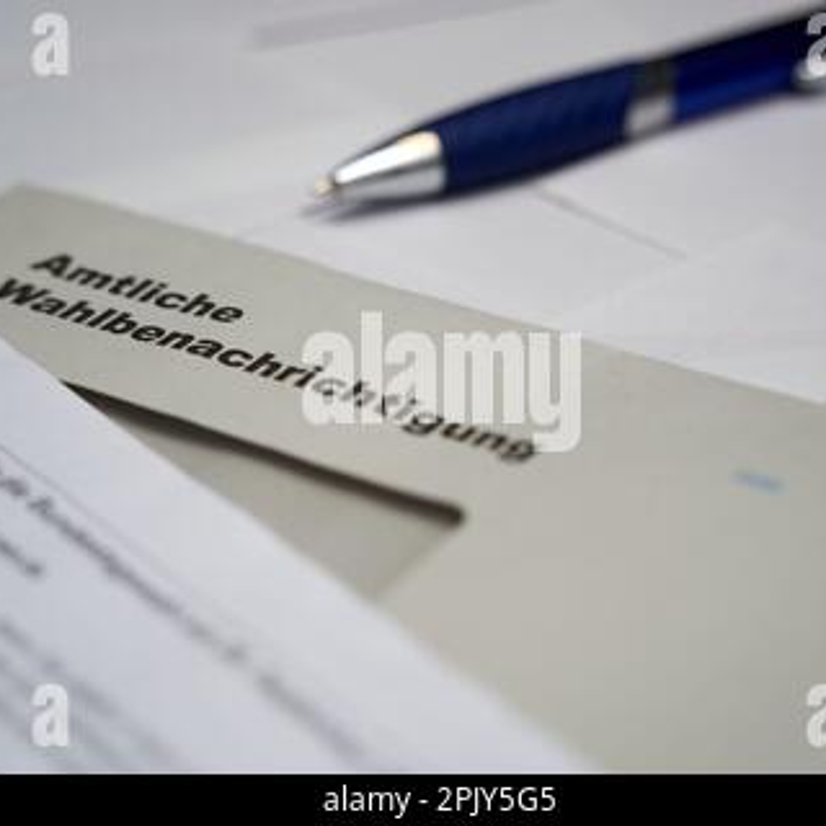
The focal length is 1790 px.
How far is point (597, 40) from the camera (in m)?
0.369
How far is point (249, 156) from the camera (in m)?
0.334
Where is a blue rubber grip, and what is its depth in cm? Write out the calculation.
Position in the image: (535, 127)
Edges: (447, 158), (633, 91)
Size in the image = sqrt((633 - 447)^2 + (158 - 91)^2) = 198 px
Actual size ≈ 3.6 cm
Depth = focal length * actual size / size in the image = 1790 * 3.6 / 198 = 32.5 cm
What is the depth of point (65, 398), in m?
0.268
